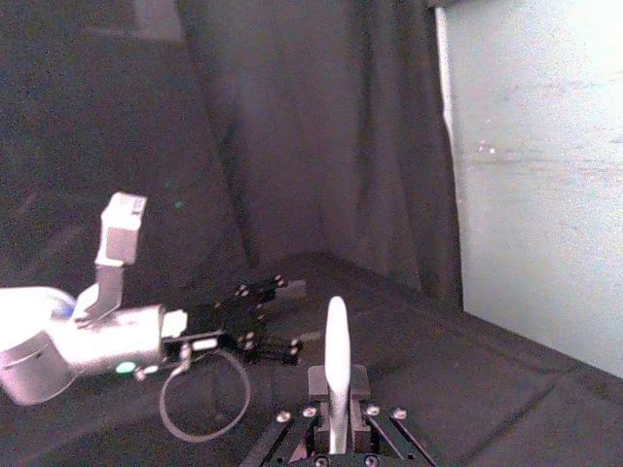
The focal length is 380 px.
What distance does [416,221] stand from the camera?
892 millimetres

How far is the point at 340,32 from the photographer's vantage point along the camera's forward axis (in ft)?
2.536

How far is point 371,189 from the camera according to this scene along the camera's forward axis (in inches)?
34.53

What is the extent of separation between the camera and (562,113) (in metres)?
0.636

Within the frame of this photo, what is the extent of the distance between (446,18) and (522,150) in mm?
309

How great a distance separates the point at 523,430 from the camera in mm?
347

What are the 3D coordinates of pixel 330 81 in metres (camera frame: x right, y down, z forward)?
(0.041, -0.320, 0.798)

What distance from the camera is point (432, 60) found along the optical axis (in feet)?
2.590

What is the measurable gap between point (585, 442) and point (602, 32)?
0.563 meters

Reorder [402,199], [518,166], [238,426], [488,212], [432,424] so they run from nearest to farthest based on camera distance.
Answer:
1. [432,424]
2. [238,426]
3. [518,166]
4. [488,212]
5. [402,199]

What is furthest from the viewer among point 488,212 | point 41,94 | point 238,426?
point 488,212

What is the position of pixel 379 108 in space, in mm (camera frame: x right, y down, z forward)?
(147, -272, 825)

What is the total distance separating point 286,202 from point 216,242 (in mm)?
176

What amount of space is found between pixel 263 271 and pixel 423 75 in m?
0.536

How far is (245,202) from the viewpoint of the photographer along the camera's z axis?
0.829 metres

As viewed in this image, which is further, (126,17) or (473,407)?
(126,17)

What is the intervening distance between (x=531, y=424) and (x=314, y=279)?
454mm

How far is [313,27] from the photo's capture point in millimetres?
760

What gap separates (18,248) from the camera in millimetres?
697

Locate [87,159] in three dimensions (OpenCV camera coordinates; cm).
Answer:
(-40.9, -13.8, 69.5)

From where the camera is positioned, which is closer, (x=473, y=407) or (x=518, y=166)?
(x=473, y=407)

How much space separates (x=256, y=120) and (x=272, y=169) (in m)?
0.108

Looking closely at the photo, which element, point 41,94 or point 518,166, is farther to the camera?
point 518,166
